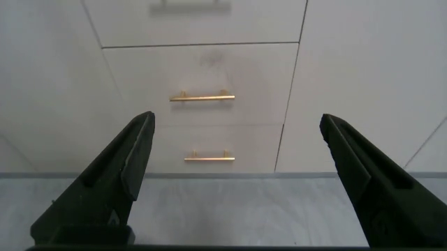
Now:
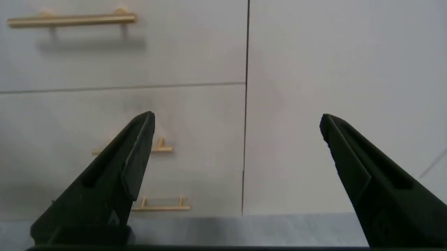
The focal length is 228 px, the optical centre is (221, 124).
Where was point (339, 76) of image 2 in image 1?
[367, 38]
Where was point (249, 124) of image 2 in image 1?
[293, 80]
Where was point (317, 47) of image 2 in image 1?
[353, 14]
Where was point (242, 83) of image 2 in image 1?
[296, 42]
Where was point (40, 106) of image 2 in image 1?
[137, 58]
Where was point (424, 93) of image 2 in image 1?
[431, 55]
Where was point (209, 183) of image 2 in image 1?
[250, 137]
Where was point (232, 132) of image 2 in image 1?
[279, 86]
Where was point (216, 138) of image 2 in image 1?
[265, 92]
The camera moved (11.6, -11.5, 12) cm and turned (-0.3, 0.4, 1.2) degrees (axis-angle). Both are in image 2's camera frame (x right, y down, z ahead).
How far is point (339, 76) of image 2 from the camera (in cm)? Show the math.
Same point in image 1: (367, 38)
Lens distortion: small
With the camera's turn undone = (367, 38) rotated by (0.3, -0.4, -1.2) degrees = (363, 34)
Parallax in y = 34 - 76 = -42 px
Pixels from centre = 34 - 124 = -90 px
Depth = (focal length · move down - pixels from centre · move ahead) / parallax = (228 · (-11.5) - (-90) · 12) / (-42) = (-2622 - (-1080)) / (-42) = -1542 / (-42) = 36.7 cm
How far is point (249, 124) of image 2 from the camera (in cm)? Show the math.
Same point in image 1: (293, 80)
Lens distortion: small
With the camera's turn undone = (293, 80) rotated by (0.3, -0.4, -1.2) degrees = (290, 77)
Parallax in y = 77 - 124 = -47 px
Pixels from centre = 77 - 124 = -47 px
Depth = (focal length · move down - pixels from centre · move ahead) / parallax = (228 · (-11.5) - (-47) · 12) / (-47) = (-2622 - (-564)) / (-47) = -2058 / (-47) = 43.8 cm
